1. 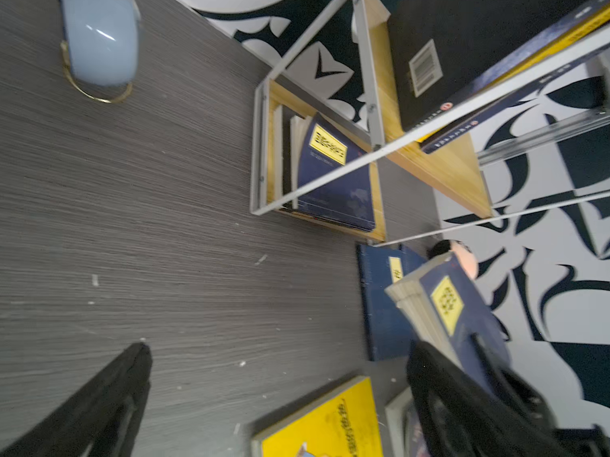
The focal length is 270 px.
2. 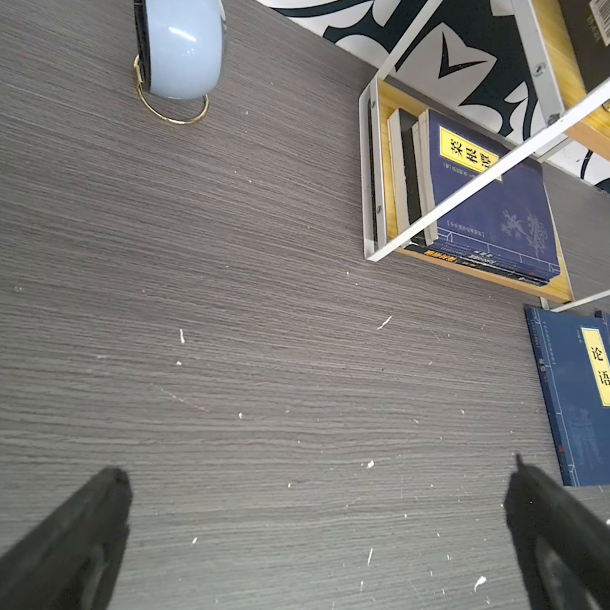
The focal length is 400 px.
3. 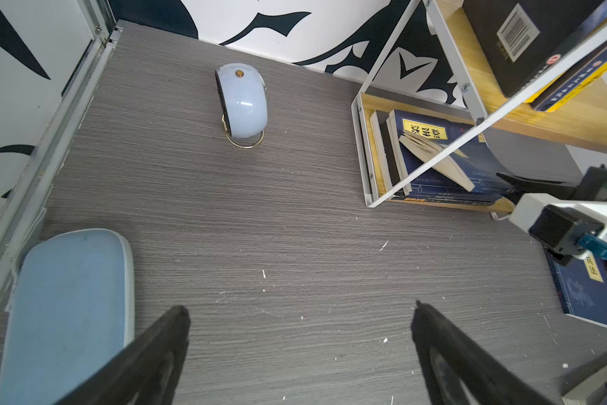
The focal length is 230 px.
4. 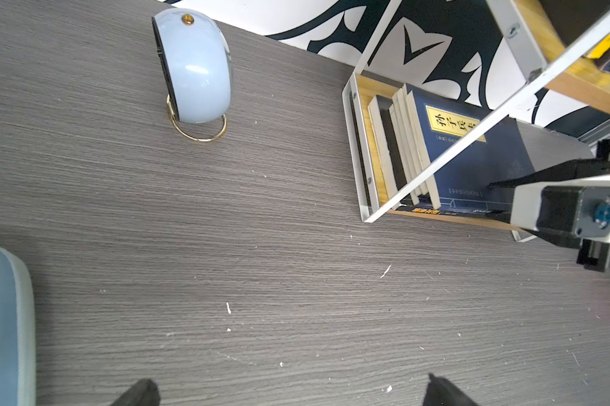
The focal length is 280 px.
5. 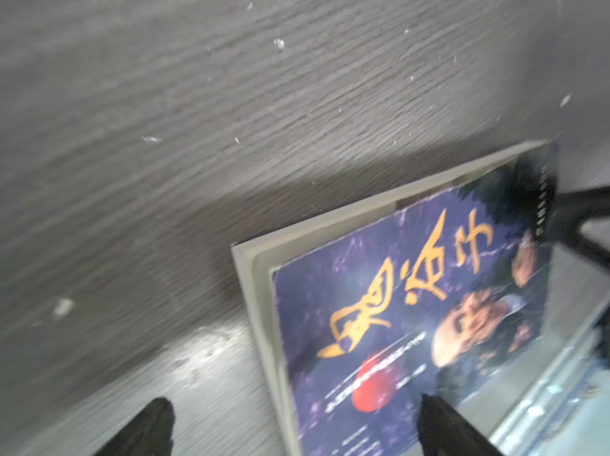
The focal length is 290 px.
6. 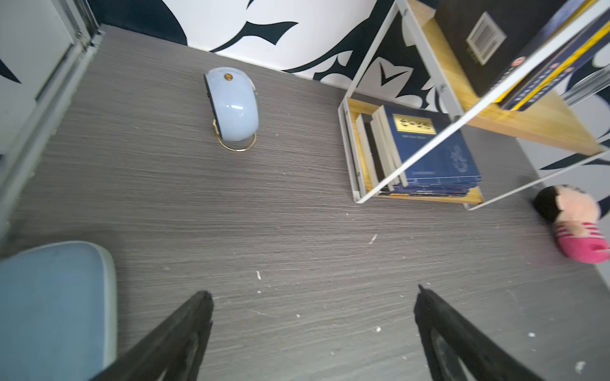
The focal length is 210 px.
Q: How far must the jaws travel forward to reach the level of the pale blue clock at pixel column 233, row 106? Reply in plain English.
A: Still 20.9 cm.
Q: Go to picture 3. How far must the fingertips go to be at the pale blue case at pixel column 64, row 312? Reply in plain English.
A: Distance is 22.5 cm.
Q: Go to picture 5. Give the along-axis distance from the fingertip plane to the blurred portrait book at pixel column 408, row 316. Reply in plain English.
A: Approx. 5.3 cm.
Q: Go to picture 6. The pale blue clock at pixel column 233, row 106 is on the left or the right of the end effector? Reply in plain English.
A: Left, no doubt.
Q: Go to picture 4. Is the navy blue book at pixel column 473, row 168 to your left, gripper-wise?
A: no
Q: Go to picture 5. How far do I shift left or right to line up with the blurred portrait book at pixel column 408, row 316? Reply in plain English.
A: It comes to 5.7 cm right.
